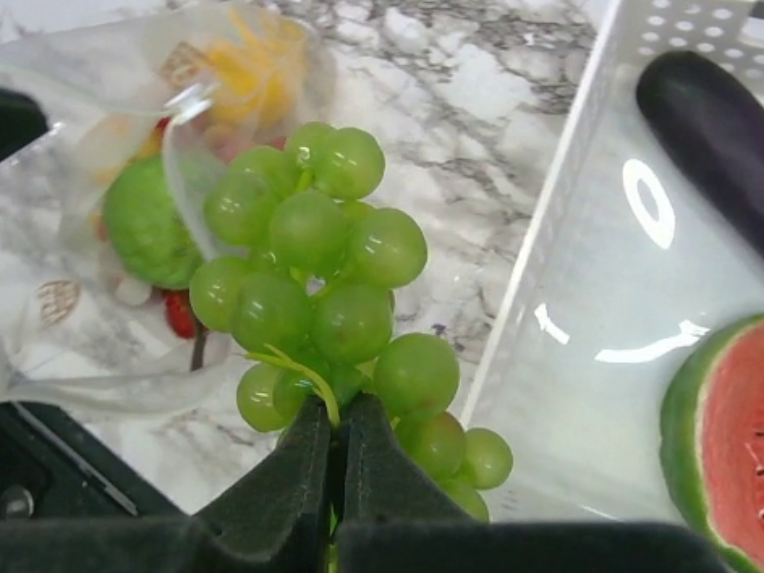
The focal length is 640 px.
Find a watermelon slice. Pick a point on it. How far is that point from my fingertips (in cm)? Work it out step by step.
Where the fingertips would meet: at (350, 406), depth ≈ 14.9 cm
Watermelon slice: at (724, 398), depth ≈ 33.2 cm
Forward = object depth − fingertip depth = 33.2 − 14.9 = 18.3 cm
Right of the fingertips ≈ 19.0 cm
Down from the fingertips ≈ 2.0 cm
Straight-line distance = √(forward² + right² + down²) = √(18.3² + 19.0² + 2.0²) = 26.5 cm
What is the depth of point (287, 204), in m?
0.138
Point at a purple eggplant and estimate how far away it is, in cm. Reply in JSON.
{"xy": [706, 120], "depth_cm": 33.1}
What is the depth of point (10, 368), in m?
0.300
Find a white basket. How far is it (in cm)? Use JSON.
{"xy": [632, 269], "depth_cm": 38.0}
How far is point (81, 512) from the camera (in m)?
0.471
